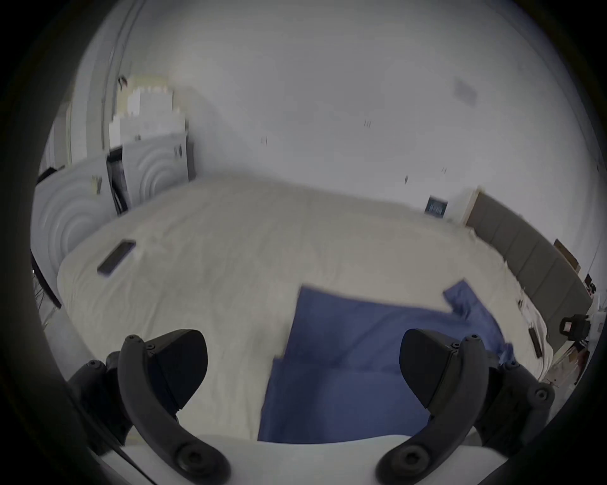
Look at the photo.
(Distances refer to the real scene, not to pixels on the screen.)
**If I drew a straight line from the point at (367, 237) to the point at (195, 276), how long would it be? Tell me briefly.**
They're about 23.0 in apart.

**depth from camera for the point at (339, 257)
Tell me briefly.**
Approximately 20.9 in.

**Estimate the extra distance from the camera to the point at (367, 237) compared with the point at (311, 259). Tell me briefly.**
by 6.0 in

